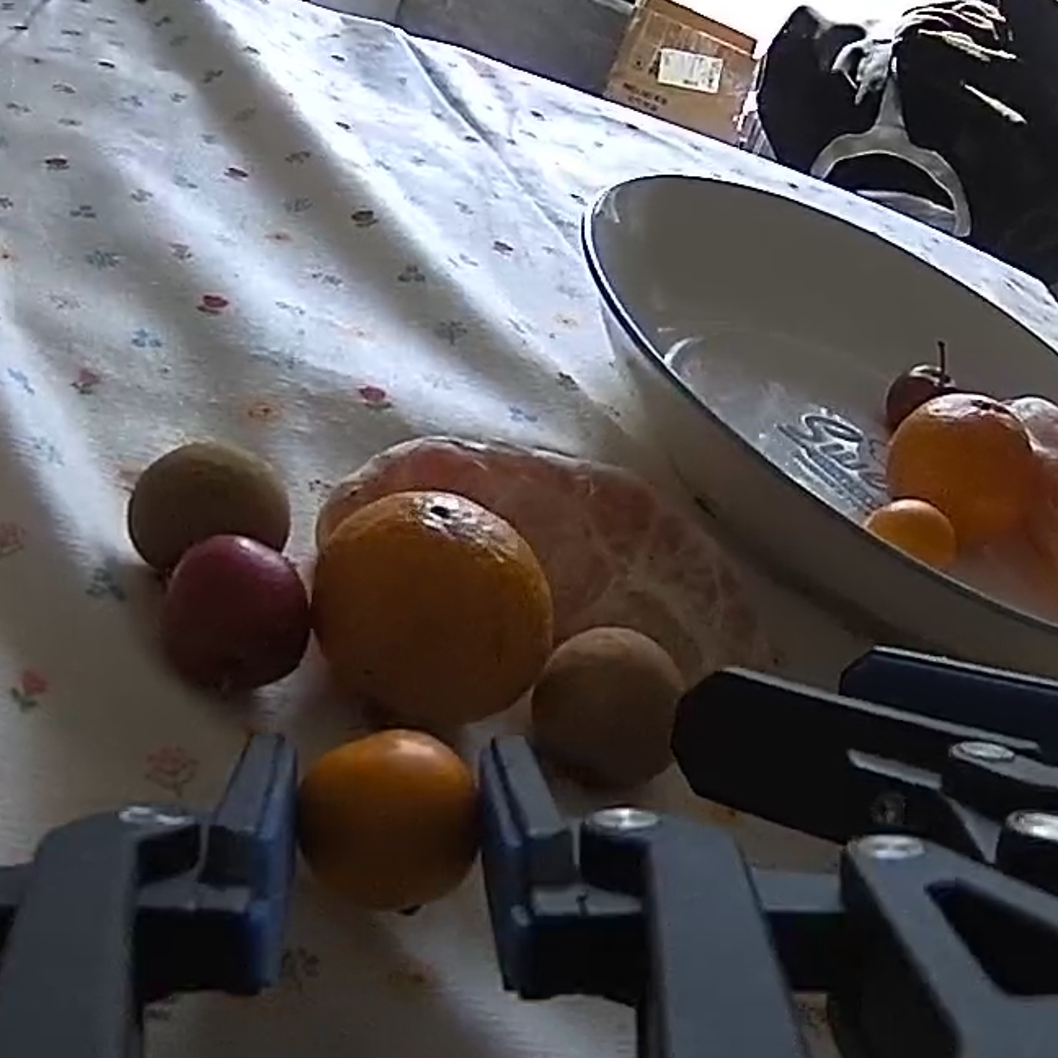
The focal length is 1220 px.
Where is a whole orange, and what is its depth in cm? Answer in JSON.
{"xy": [428, 593], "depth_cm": 18.3}
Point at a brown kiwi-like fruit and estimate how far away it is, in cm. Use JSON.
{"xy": [211, 488], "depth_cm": 20.4}
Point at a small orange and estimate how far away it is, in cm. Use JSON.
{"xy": [384, 805], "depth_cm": 13.6}
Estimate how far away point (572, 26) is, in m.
2.66
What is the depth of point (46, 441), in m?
0.22
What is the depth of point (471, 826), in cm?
13.8
